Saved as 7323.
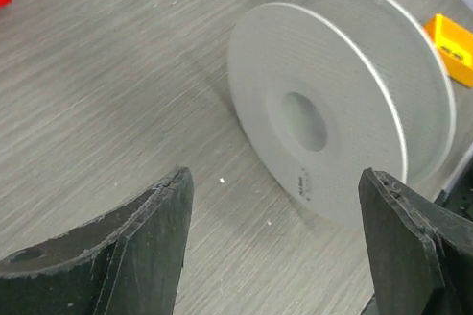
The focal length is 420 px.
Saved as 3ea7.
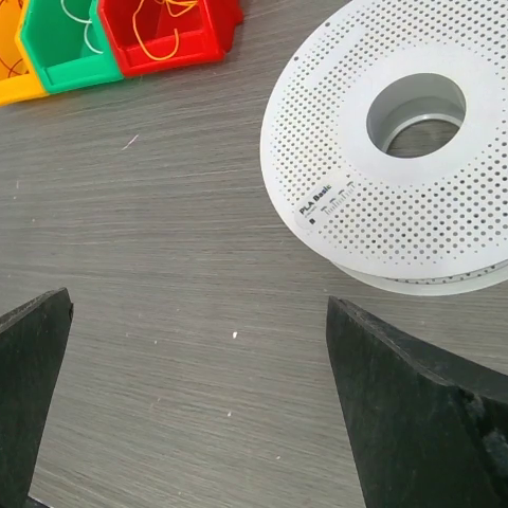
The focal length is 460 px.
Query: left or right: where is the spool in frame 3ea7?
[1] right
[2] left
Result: 1
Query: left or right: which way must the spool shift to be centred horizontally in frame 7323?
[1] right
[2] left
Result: 2
